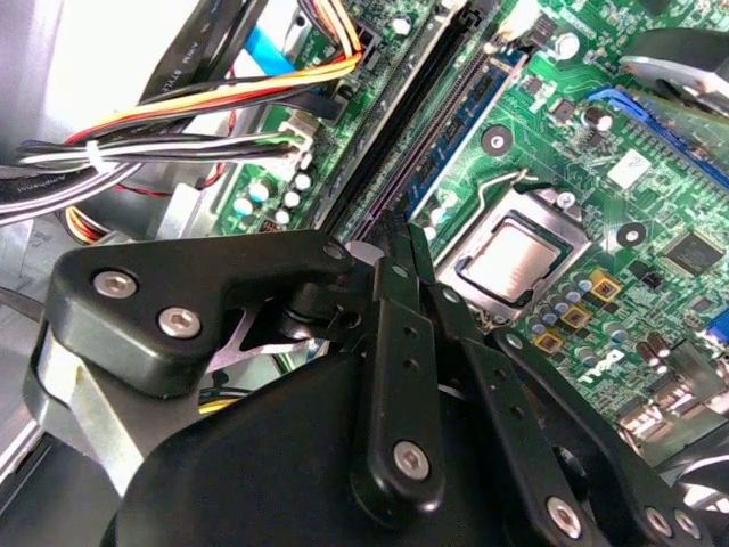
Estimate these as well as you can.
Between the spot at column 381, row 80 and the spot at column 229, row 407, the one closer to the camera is the spot at column 229, row 407.
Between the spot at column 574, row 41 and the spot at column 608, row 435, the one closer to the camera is the spot at column 608, row 435.
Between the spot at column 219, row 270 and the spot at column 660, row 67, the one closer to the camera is the spot at column 219, row 270.
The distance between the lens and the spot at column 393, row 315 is 98 millimeters.
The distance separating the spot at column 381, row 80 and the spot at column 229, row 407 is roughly 133 millimeters.
